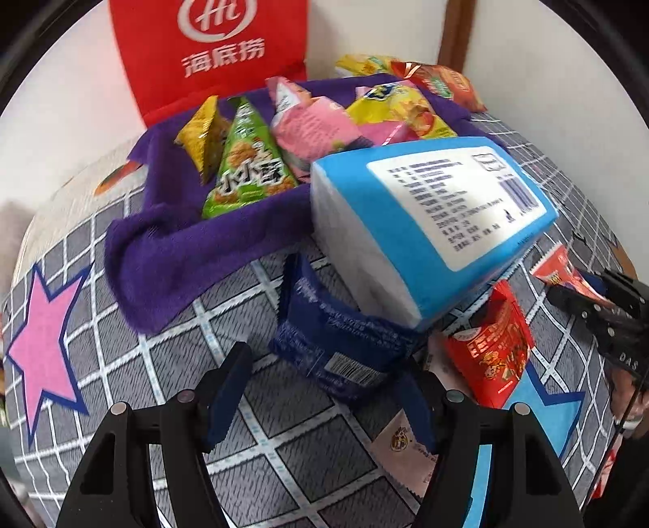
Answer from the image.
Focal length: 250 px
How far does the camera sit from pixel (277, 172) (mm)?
144 millimetres
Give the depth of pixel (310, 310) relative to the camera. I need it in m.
0.092 metres
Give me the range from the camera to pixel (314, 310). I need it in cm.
9.1 centimetres
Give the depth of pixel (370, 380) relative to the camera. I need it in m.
0.097 metres
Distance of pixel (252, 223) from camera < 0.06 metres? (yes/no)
no
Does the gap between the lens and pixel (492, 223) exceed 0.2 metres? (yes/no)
no
